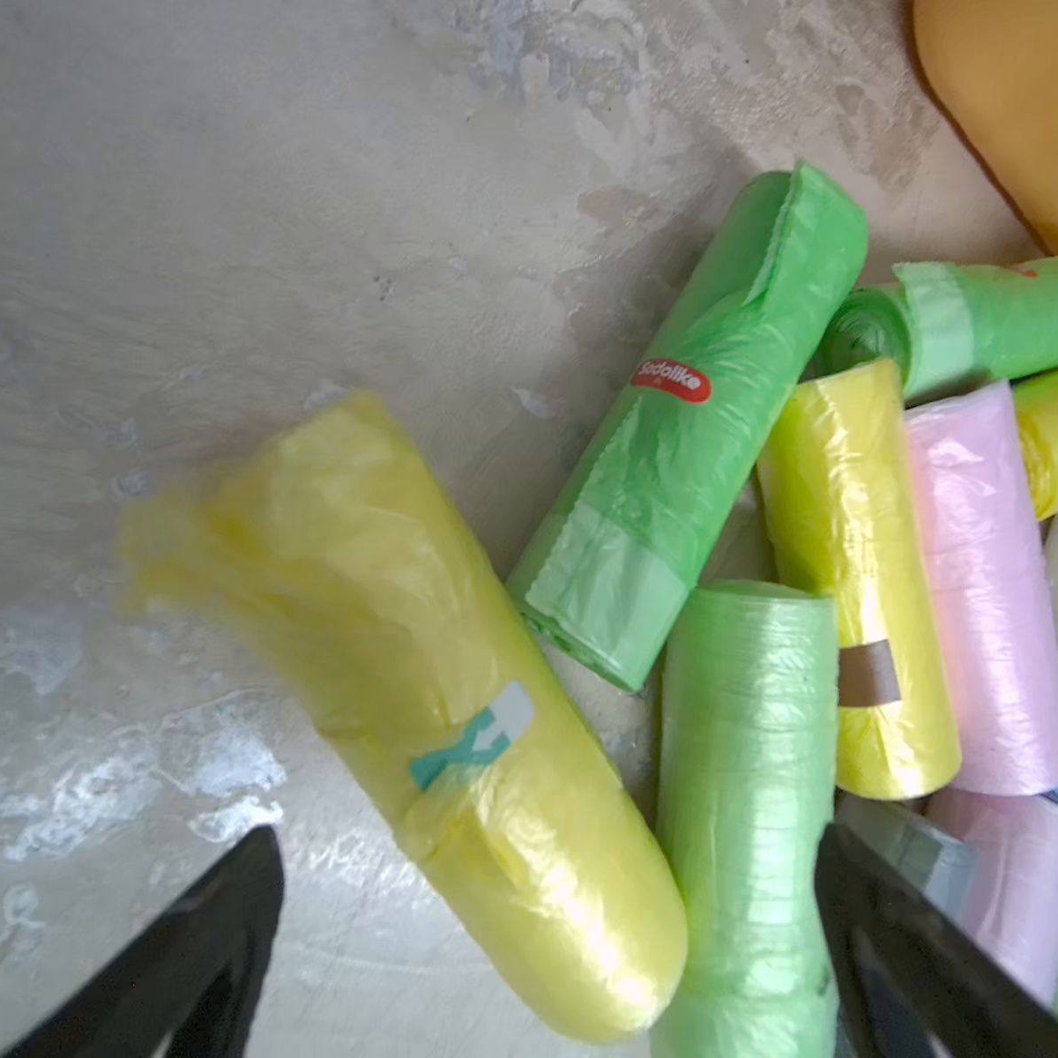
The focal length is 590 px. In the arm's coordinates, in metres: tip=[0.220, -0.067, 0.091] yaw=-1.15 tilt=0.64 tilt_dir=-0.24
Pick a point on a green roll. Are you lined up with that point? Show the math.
Green roll: at (745, 778)
Spot straight below the gripper: (486, 770)
Gap right in the picture ≈ 0.074 m
Gap up in the picture ≈ -0.015 m
Picture right, in the arm's axes = (cos(yaw), sin(yaw)) = (cos(-1.15), sin(-1.15)) = (0.408, -0.913)
Picture up, in the arm's axes = (-sin(yaw), cos(yaw)) = (0.913, 0.408)
Move = gap right × picture right + gap up × picture up = 0.074 × (0.408, -0.913) + (-0.015) × (0.913, 0.408) = (0.016, -0.074) m
Goal = tip + move = (0.220, -0.067) + (0.016, -0.074) = (0.236, -0.141) m
Distance to move = √(0.016² + (-0.074)²) = 0.076 m
Lined up (within 0.02 m)? 0.076 ≥ 0.02, so no
